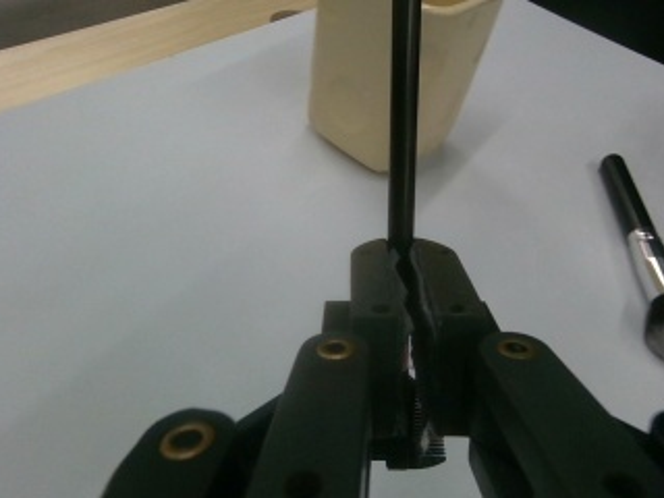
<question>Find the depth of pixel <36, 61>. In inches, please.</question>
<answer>13.6</answer>
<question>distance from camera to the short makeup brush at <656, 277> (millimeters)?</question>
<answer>248</answer>
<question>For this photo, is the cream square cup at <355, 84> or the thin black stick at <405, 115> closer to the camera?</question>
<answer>thin black stick</answer>
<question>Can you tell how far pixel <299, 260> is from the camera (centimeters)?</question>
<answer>24.0</answer>
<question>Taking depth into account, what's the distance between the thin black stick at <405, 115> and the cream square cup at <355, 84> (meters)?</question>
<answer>0.154</answer>
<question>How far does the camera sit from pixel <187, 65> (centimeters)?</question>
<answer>33.4</answer>
